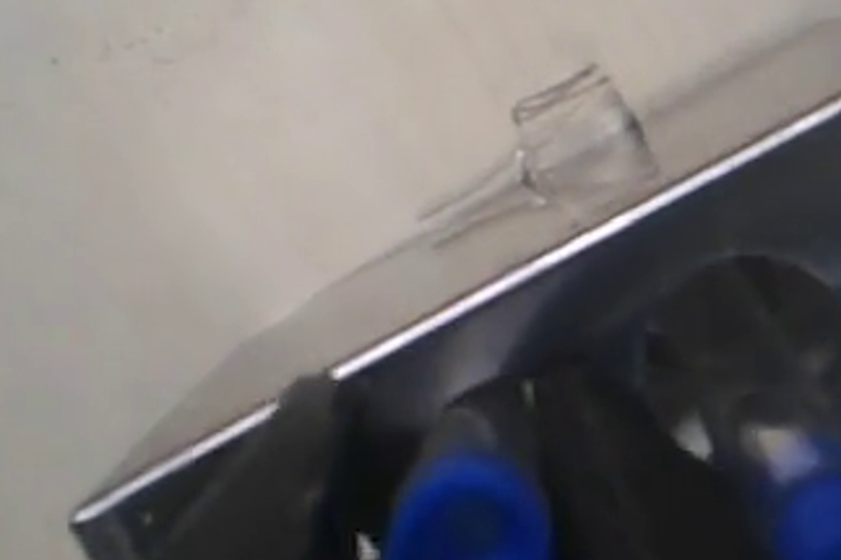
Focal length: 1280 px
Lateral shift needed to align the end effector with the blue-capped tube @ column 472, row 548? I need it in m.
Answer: right: 0.001 m
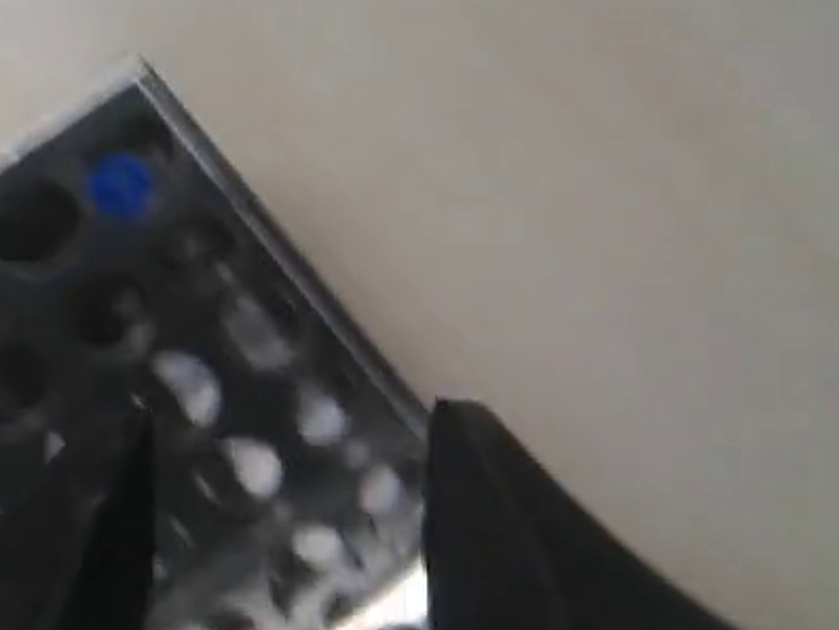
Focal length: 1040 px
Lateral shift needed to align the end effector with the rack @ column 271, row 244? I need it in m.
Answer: left: 0.005 m
